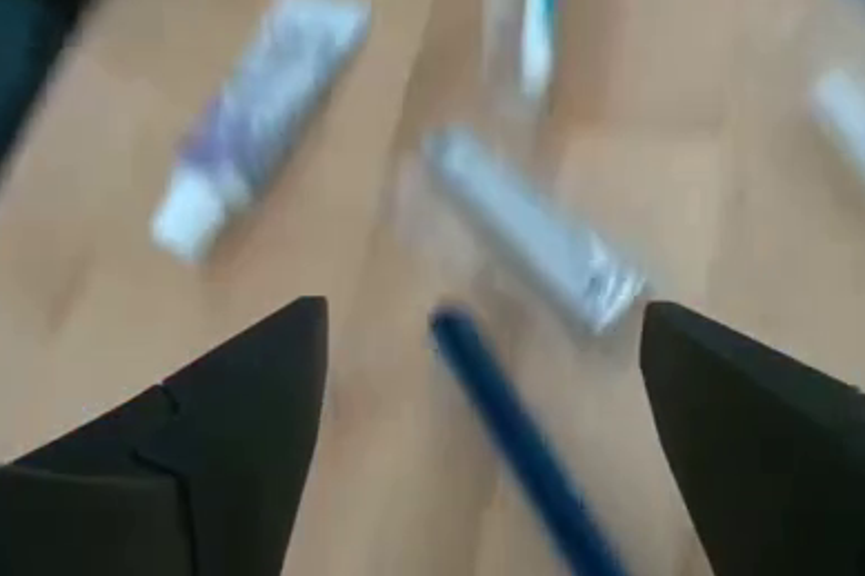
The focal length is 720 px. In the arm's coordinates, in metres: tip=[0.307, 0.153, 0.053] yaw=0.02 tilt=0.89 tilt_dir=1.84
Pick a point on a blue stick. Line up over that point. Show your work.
Blue stick: at (521, 439)
Going straight down, the gripper lands at: (561, 413)
Offset right in the image ≈ -0.009 m
Offset up in the image ≈ -0.006 m
Image right, in the arm's axes = (cos(yaw), sin(yaw)) = (cos(0.02), sin(0.02)) = (1.000, 0.020)
Image up, in the arm's axes = (-sin(yaw), cos(yaw)) = (-0.020, 1.000)
Move = offset right × image right + offset up × image up = -0.009 × (1.000, 0.020) + (-0.006) × (-0.020, 1.000) = (-0.009, -0.006) m
Target = tip + move = (0.307, 0.153) + (-0.009, -0.006) = (0.298, 0.147) m
Distance to move = √((-0.009)² + (-0.006)²) = 0.011 m
Lined up already (within 0.02 m)? 0.011 < 0.02, so yes
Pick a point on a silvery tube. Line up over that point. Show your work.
Silvery tube: at (539, 232)
Going straight down, the gripper lands at: (561, 413)
Offset right in the image ≈ -0.001 m
Offset up in the image ≈ 0.042 m
Image right, in the arm's axes = (cos(yaw), sin(yaw)) = (cos(0.02), sin(0.02)) = (1.000, 0.020)
Image up, in the arm's axes = (-sin(yaw), cos(yaw)) = (-0.020, 1.000)
Move = offset right × image right + offset up × image up = -0.001 × (1.000, 0.020) + 0.042 × (-0.020, 1.000) = (-0.002, 0.042) m
Target = tip + move = (0.307, 0.153) + (-0.002, 0.042) = (0.305, 0.195) m
Distance to move = √((-0.002)² + 0.042²) = 0.042 m
Lined up already (within 0.02 m)? 0.042 ≥ 0.02, so no
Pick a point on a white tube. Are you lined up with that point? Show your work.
White tube: at (261, 110)
Going straight down, the gripper lands at: (561, 413)
Offset right in the image ≈ -0.079 m
Offset up in the image ≈ 0.090 m
Image right, in the arm's axes = (cos(yaw), sin(yaw)) = (cos(0.02), sin(0.02)) = (1.000, 0.020)
Image up, in the arm's axes = (-sin(yaw), cos(yaw)) = (-0.020, 1.000)
Move = offset right × image right + offset up × image up = -0.079 × (1.000, 0.020) + 0.090 × (-0.020, 1.000) = (-0.081, 0.088) m
Target = tip + move = (0.307, 0.153) + (-0.081, 0.088) = (0.226, 0.241) m
Distance to move = √((-0.081)² + 0.088²) = 0.120 m
Lined up (within 0.02 m)? 0.120 ≥ 0.02, so no
